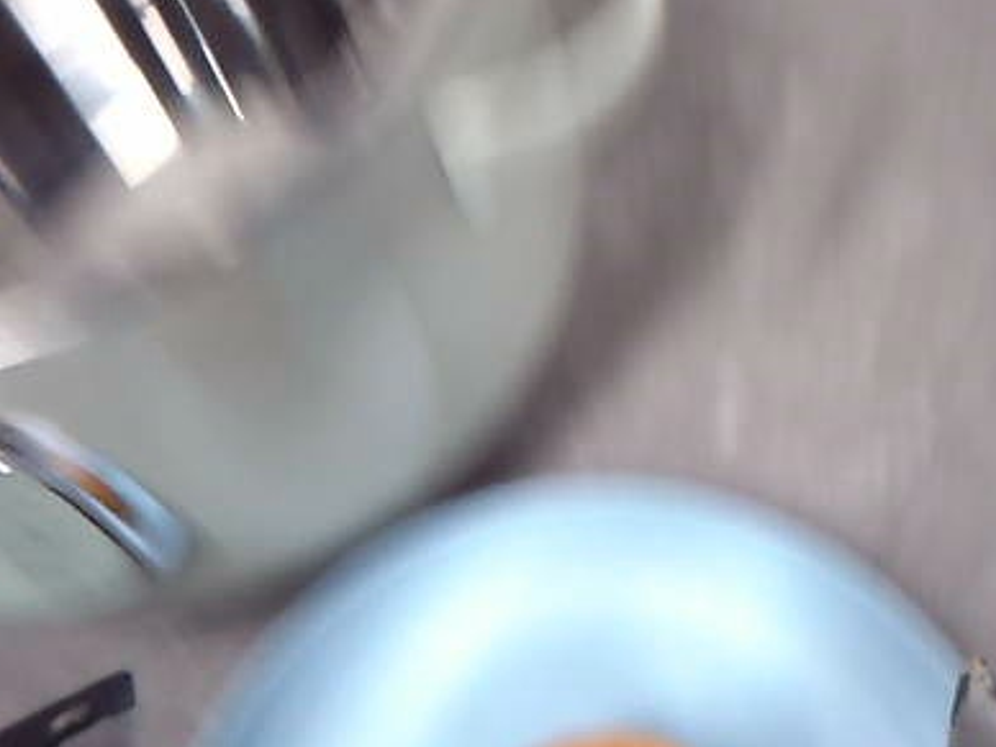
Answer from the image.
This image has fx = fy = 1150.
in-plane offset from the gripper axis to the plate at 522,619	Left by 0.007 meters and down by 0.075 meters.
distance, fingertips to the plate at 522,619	0.178 meters.
